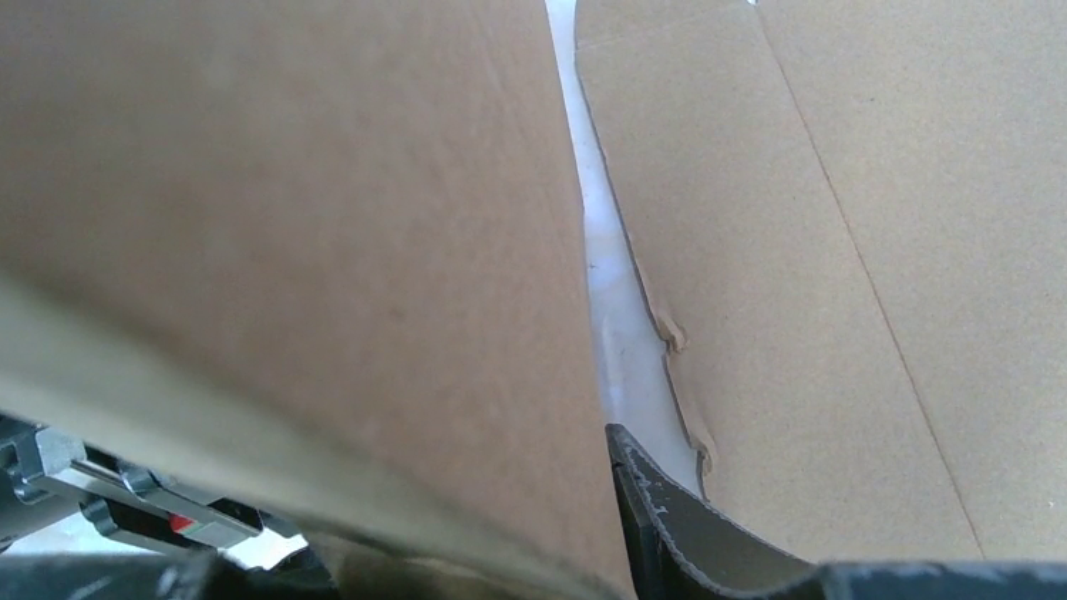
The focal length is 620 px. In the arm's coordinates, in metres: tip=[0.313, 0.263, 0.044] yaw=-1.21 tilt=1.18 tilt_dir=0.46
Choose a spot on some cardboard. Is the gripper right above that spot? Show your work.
Cardboard: pixel (891, 169)
Going straight down, the gripper lands at: (550, 430)
Gap right in the picture ≈ 0.093 m
Gap up in the picture ≈ 0.075 m
Picture right, in the arm's axes = (cos(yaw), sin(yaw)) = (cos(-1.21), sin(-1.21)) = (0.353, -0.936)
Picture up, in the arm's axes = (-sin(yaw), cos(yaw)) = (0.936, 0.353)
Move = gap right · picture right + gap up · picture up = 0.093 · (0.353, -0.936) + 0.075 · (0.936, 0.353) = (0.103, -0.061) m
Target = tip + move = (0.313, 0.263) + (0.103, -0.061) = (0.416, 0.202) m
Length of the move = √(0.103² + (-0.061)²) = 0.120 m
Lined up (within 0.02 m)? 0.120 ≥ 0.02, so no
